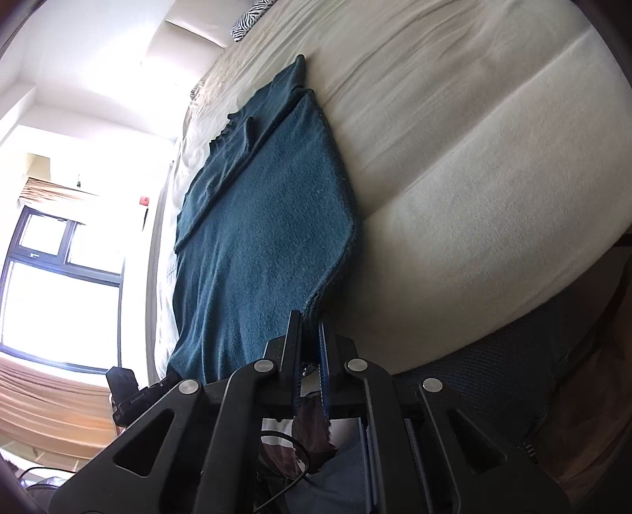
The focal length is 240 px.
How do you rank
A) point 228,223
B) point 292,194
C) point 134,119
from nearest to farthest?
1. point 292,194
2. point 228,223
3. point 134,119

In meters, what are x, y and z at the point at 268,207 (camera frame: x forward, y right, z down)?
(0.291, -0.050, -0.059)

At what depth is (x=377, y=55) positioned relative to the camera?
204mm

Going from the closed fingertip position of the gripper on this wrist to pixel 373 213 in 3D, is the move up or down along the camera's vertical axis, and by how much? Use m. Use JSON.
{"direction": "up", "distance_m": 0.069}

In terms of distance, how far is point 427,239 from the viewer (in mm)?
141

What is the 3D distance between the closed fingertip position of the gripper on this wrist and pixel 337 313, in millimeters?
59

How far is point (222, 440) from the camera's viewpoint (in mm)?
45

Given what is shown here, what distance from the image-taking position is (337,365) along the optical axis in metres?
0.08

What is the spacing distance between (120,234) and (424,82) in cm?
302.2

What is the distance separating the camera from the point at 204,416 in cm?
6.0

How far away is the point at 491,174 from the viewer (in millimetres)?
110

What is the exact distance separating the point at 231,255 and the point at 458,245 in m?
0.30

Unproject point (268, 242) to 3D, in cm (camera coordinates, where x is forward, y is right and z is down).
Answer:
(27.5, -4.7, -1.5)

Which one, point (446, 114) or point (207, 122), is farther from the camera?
point (207, 122)

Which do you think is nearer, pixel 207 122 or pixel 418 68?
pixel 418 68

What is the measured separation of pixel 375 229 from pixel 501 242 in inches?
3.69

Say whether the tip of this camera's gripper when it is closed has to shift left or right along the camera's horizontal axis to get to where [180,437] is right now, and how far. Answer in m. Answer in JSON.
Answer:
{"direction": "left", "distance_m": 0.035}

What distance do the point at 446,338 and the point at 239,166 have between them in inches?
15.43

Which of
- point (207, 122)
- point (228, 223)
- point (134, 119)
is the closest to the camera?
point (228, 223)

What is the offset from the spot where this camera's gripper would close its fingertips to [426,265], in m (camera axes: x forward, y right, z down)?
(0.008, 0.070, -0.031)

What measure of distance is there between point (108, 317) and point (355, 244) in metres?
2.70

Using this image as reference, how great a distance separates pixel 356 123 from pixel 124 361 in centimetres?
254.8

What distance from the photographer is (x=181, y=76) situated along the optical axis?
1.37m

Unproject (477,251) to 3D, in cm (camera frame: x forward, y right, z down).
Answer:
(11.2, 9.2, -0.2)

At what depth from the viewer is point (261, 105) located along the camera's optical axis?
397 millimetres

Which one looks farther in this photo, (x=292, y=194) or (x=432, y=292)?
(x=292, y=194)

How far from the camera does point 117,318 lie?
1868 millimetres
